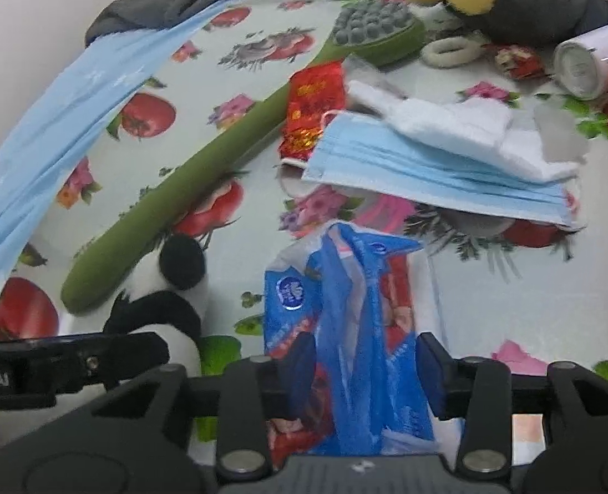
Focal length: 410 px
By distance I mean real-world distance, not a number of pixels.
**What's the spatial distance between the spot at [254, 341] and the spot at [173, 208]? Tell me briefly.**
My estimate is 13.7 centimeters.

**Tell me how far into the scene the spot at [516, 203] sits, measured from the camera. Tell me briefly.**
I'd say 23.9 centimeters.

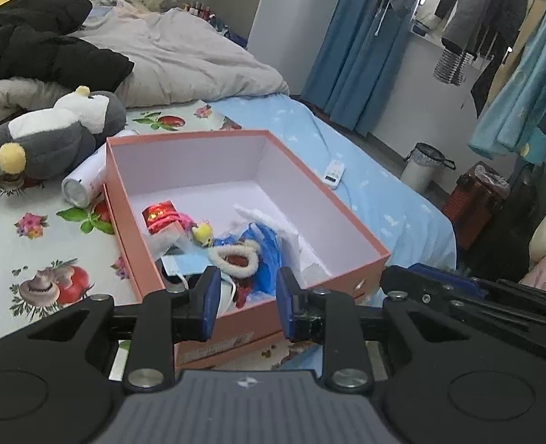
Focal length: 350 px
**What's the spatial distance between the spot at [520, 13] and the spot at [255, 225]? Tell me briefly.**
My estimate is 132.0 centimeters.

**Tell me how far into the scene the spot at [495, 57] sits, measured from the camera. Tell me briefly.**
I'd say 112.1 centimeters.

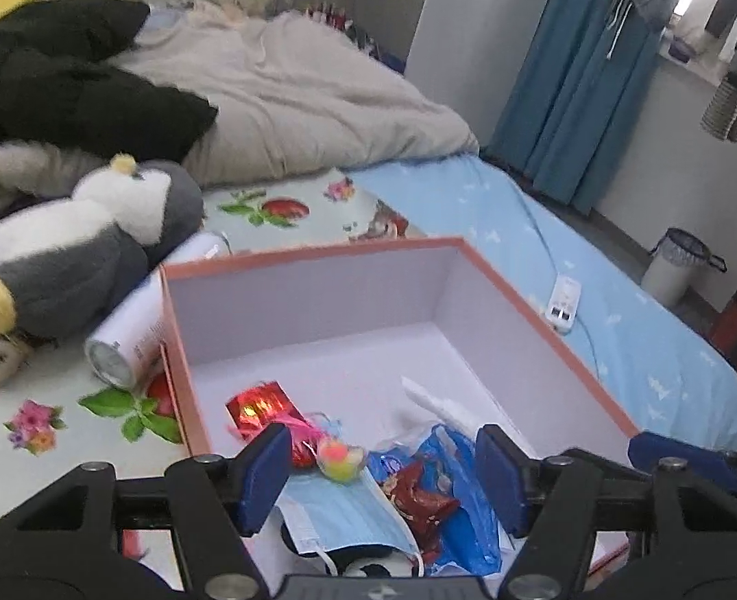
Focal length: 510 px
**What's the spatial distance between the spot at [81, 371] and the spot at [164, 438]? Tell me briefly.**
My estimate is 11.3 centimeters.

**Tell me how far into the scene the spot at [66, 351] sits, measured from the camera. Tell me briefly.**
I'd say 44.5 centimeters.

